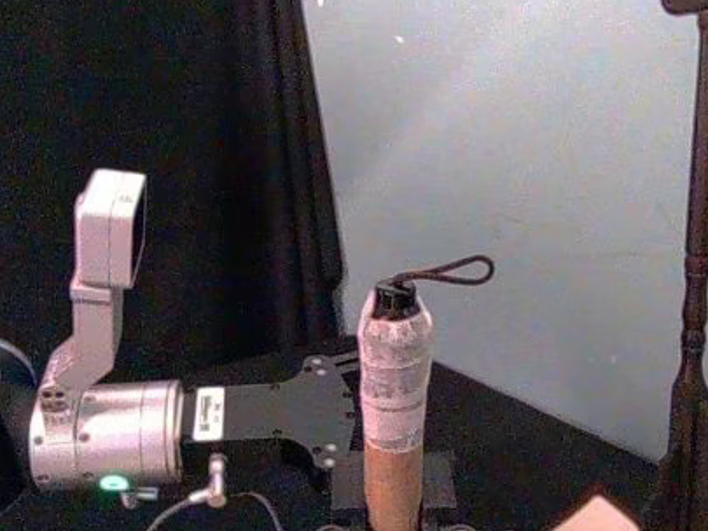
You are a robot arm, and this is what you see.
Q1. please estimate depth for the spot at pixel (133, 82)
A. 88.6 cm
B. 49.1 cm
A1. A

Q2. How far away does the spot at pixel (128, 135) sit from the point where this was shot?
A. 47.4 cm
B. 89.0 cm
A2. B

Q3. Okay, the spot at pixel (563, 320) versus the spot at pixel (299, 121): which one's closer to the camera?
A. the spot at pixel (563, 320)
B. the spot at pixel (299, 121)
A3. A

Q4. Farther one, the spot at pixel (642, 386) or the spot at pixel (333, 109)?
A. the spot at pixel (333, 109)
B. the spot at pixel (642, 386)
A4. A

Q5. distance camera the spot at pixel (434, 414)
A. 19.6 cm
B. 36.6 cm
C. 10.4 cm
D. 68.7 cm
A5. D

